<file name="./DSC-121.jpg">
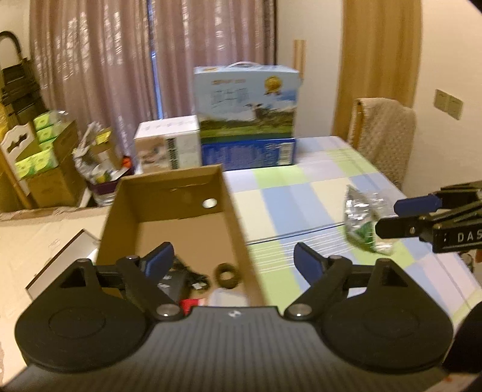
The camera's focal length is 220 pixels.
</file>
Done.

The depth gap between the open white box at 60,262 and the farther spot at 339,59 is 111 mm.
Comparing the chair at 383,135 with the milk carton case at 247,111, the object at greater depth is the chair.
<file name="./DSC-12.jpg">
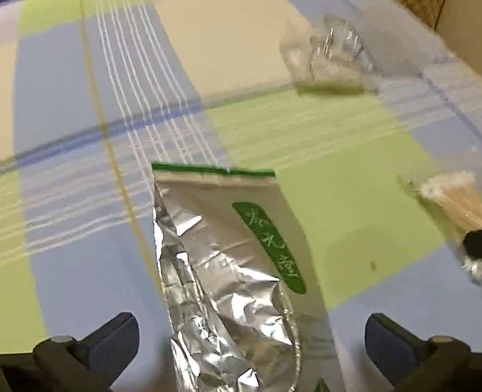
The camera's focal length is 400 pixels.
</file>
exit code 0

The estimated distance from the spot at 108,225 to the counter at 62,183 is 48 mm.
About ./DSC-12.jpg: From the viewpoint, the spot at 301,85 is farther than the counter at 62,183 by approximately 77 mm.
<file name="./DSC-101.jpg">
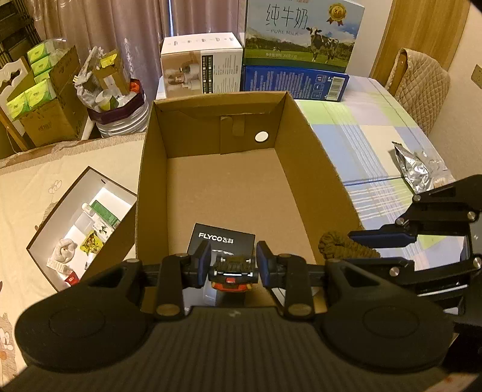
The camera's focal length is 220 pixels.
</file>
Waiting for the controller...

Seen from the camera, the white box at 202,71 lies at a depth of 452 mm.
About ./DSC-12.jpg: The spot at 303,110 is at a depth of 305 mm.
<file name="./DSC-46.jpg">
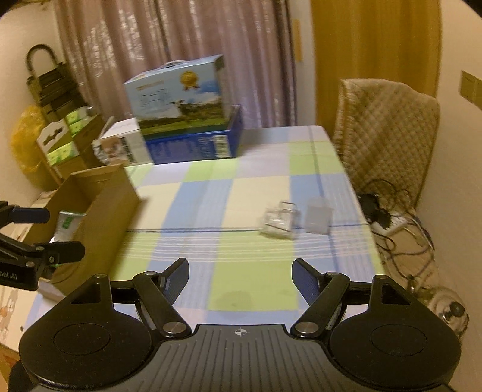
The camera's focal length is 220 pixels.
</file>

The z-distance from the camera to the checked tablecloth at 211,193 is 560 mm.
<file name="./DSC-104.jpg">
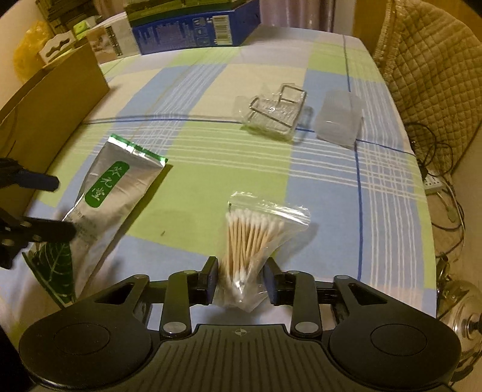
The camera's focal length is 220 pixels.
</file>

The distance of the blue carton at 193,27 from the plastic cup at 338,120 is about 394 mm.
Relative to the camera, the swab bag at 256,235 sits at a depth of 142 mm.
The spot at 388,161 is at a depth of 222 mm.
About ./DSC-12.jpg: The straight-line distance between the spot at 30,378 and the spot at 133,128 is 216 mm.
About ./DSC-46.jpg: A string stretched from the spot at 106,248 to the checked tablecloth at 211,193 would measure 287 mm.
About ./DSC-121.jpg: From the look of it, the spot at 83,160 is 964 mm from the camera.
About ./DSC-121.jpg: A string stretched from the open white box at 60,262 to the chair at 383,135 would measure 1396 mm.
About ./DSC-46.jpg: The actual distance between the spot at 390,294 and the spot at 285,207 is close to 418 mm.
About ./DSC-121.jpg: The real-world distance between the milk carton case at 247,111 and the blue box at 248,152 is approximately 122 mm.
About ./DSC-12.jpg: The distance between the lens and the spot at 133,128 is 276 mm.
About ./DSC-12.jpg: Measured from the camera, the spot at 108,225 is 231 mm away.
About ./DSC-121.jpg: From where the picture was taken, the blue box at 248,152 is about 643 mm away.
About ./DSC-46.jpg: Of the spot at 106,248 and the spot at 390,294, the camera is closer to the spot at 390,294.
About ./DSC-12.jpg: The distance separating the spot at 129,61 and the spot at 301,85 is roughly 147 mm.
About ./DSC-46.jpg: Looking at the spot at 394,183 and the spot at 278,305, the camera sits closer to the spot at 278,305.
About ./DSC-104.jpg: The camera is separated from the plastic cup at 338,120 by 250 mm.
